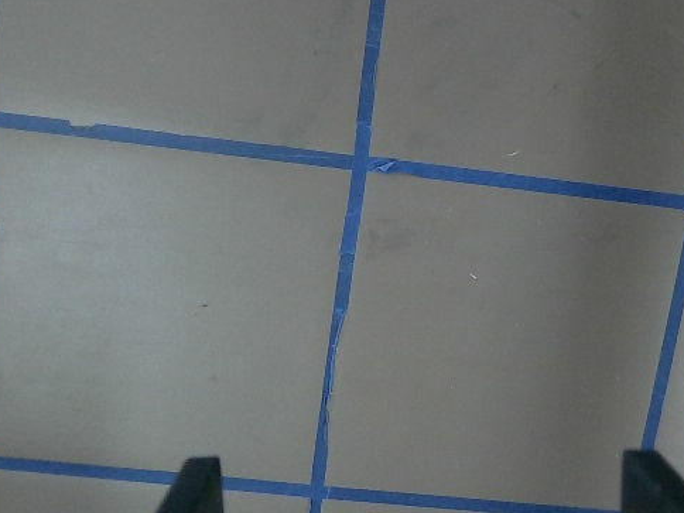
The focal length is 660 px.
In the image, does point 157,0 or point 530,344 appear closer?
point 157,0

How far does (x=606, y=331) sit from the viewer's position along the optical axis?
46.3 centimetres

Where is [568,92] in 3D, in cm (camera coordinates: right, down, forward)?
(15.1, -10.9, 42.9)

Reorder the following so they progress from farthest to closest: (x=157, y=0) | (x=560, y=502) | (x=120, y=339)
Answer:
(x=560, y=502), (x=120, y=339), (x=157, y=0)

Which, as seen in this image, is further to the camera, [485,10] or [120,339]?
[120,339]

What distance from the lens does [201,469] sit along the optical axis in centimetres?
14.0

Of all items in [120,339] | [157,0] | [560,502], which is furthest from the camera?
[560,502]

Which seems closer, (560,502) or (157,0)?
(157,0)

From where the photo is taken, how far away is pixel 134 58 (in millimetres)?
421

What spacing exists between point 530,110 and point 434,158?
72 millimetres

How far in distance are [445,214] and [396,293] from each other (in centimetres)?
6.4

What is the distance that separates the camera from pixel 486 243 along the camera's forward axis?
44.9 centimetres

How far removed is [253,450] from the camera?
0.475 meters

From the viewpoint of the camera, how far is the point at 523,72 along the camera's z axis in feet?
1.397

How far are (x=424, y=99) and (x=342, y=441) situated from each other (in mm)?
247

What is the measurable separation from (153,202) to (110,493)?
0.212 m

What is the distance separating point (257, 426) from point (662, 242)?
1.024 feet

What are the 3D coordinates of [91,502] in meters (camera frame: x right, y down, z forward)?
(-0.178, 0.175, 0.481)

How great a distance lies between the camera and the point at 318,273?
45.1cm

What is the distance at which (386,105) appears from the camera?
1.407ft

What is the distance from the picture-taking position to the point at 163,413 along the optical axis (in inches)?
18.45

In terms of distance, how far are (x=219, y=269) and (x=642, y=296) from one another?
0.296 m

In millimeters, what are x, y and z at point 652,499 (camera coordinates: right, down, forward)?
(61, 48, 129)
